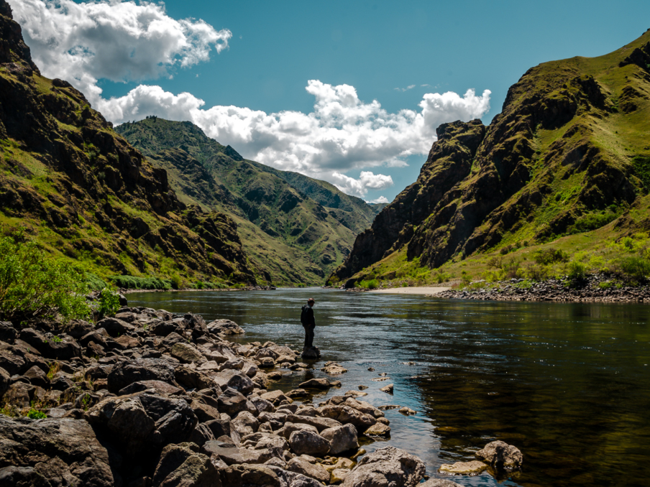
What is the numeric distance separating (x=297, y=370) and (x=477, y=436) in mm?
13085

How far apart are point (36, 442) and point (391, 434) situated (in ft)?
33.6

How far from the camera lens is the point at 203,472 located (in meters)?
8.26

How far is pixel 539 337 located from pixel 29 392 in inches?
1381

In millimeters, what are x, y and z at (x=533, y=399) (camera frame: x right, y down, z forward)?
(8783, 6588, 17057)

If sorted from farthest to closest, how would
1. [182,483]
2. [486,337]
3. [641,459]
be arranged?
1. [486,337]
2. [641,459]
3. [182,483]

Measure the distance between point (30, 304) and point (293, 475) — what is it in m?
17.8

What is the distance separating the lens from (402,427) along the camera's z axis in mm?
14580

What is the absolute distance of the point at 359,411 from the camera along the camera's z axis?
15.0m

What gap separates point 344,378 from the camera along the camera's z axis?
22.3 metres

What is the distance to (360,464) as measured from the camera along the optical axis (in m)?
10.6

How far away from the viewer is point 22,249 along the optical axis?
2173cm

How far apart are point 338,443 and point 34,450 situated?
785 centimetres

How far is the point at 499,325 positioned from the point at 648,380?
2499cm

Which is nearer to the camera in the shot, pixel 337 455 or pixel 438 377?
pixel 337 455

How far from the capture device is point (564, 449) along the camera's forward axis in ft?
39.7

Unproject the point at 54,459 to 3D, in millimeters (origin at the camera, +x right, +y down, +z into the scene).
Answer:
(-4909, 3932, 7578)

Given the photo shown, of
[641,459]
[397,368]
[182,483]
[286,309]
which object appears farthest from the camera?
[286,309]

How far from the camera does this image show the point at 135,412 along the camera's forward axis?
910 cm

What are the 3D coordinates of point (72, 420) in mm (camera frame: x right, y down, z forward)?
(-5227, 3692, 8660)

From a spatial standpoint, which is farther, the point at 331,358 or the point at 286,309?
the point at 286,309

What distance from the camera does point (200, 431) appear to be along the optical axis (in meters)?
10.3

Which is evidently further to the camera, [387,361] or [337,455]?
[387,361]
